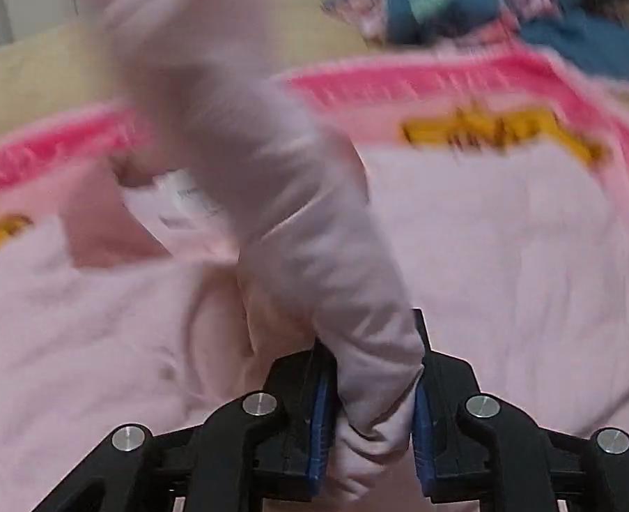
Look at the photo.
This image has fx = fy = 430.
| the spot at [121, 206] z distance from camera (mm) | 282 |
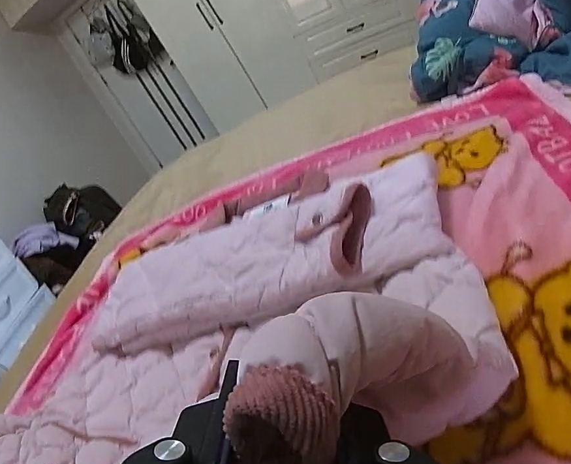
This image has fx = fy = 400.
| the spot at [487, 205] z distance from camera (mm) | 423 |
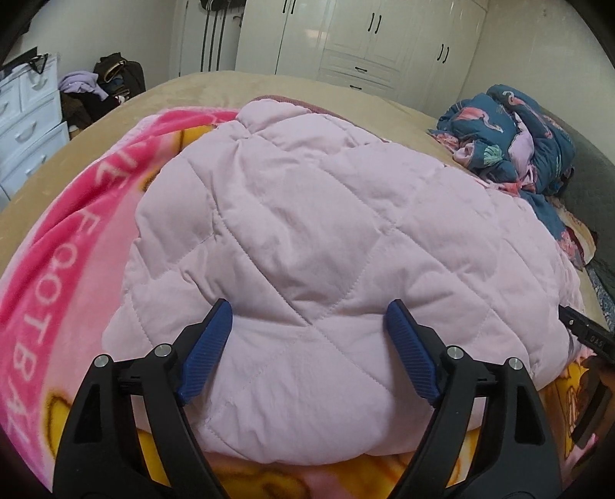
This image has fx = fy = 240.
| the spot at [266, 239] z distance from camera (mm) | 128 |
